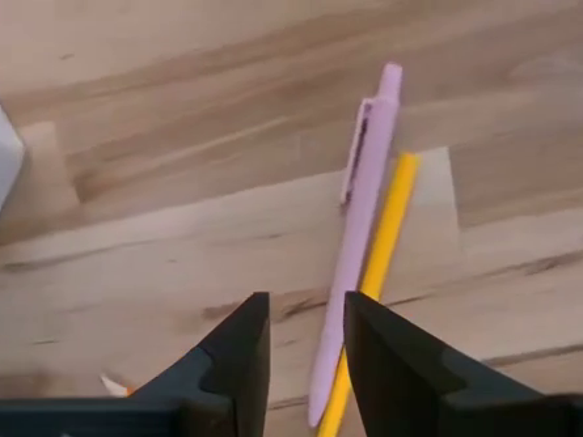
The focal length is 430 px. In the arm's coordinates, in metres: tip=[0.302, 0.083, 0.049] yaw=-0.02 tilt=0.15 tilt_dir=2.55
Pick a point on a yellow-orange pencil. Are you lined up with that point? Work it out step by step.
Yellow-orange pencil: pixel (375, 281)
Where the gripper would land: (317, 242)
Error right in the image ≈ 0.022 m
Error up in the image ≈ -0.014 m
Image right, in the arm's axes = (cos(yaw), sin(yaw)) = (cos(-0.02), sin(-0.02)) = (1.000, -0.020)
Image up, in the arm's axes = (-sin(yaw), cos(yaw)) = (0.020, 1.000)
Move = error right * image right + error up * image up = 0.022 * (1.000, -0.020) + (-0.014) * (0.020, 1.000) = (0.022, -0.014) m
New position = tip + move = (0.302, 0.083) + (0.022, -0.014) = (0.324, 0.069) m
Distance to move = sqrt(0.022^2 + (-0.014)^2) = 0.026 m
Lined up (within 0.02 m)? 0.026 >= 0.02, so no
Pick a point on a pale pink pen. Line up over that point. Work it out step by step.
Pale pink pen: pixel (363, 216)
Where the gripper would land: (317, 242)
Error right in the image ≈ 0.017 m
Error up in the image ≈ 0.011 m
Image right, in the arm's axes = (cos(yaw), sin(yaw)) = (cos(-0.02), sin(-0.02)) = (1.000, -0.020)
Image up, in the arm's axes = (-sin(yaw), cos(yaw)) = (0.020, 1.000)
Move = error right * image right + error up * image up = 0.017 * (1.000, -0.020) + 0.011 * (0.020, 1.000) = (0.017, 0.011) m
New position = tip + move = (0.302, 0.083) + (0.017, 0.011) = (0.319, 0.094) m
Distance to move = sqrt(0.017^2 + 0.011^2) = 0.02025 m
Lined up before the move (within 0.02 m)? 0.02025 >= 0.02, so no
